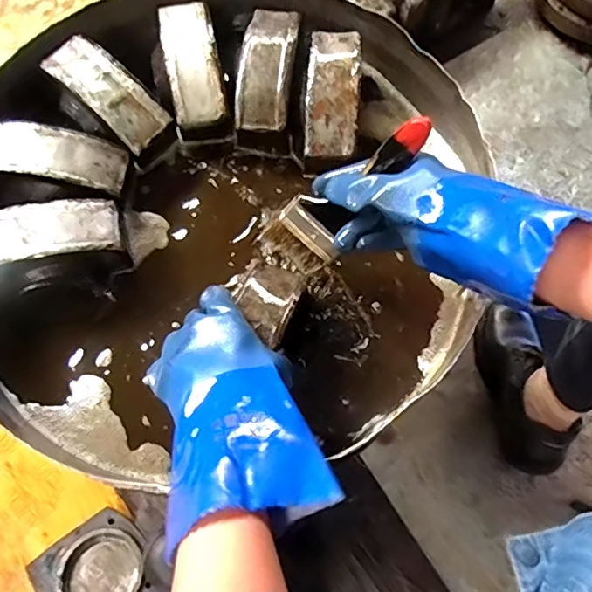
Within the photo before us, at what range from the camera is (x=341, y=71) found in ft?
1.924

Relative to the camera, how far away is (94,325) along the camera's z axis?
0.555 metres

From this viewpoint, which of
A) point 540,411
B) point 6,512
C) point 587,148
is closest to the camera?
point 540,411

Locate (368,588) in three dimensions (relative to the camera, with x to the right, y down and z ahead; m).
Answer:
(0.109, 0.435, 0.776)

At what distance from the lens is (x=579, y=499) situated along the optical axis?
2.692 ft

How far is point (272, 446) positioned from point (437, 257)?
19.5cm

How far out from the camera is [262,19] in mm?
628

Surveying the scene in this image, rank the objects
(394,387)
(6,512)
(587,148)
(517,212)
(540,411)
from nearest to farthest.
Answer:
(517,212) < (394,387) < (540,411) < (6,512) < (587,148)

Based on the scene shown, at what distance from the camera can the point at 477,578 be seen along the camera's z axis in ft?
2.524

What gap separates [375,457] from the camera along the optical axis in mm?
824

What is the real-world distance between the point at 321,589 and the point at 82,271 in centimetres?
57.1

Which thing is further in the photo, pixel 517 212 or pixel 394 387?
pixel 394 387

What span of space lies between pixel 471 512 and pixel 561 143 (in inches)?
28.22

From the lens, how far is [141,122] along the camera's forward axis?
582mm

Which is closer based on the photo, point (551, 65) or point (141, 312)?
point (141, 312)

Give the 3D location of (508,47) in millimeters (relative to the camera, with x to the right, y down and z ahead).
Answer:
(438, -511, 1074)

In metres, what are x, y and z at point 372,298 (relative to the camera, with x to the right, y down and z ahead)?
(0.085, 0.002, 0.583)

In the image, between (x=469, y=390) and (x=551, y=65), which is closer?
(x=469, y=390)

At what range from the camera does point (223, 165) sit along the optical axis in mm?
625

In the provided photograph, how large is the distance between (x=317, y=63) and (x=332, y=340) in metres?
0.314

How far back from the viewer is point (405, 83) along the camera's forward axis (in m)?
0.649

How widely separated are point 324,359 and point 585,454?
55.1 centimetres

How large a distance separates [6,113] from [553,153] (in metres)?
0.938
